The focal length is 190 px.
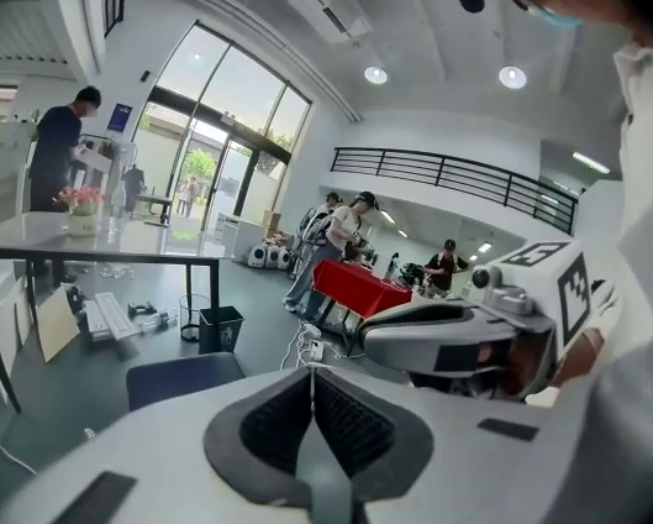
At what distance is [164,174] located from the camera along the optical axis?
265.1 cm

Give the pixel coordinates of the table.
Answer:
(98, 239)

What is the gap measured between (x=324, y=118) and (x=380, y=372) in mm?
6054

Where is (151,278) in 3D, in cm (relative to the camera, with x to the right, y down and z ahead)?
(-189.7, 15.6, 153.3)

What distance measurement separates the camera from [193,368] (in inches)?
19.79

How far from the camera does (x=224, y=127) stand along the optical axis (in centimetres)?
315.1

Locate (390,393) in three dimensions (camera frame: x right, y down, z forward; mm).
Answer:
(29, 57, 70)

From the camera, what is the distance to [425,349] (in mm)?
101

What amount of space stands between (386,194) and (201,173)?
4206 mm

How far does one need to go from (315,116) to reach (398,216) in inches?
152.69

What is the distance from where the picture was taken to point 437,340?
9.9 centimetres

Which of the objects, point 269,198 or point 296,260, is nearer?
point 296,260

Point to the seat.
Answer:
(177, 378)

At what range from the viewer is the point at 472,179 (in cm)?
339.5

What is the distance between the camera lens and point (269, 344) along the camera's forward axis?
1416 millimetres

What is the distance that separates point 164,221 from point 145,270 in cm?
189.9

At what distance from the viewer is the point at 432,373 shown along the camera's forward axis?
9.9cm

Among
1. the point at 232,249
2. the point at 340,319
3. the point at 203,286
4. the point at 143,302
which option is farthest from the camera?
the point at 232,249

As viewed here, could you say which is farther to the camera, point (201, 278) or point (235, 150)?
point (235, 150)
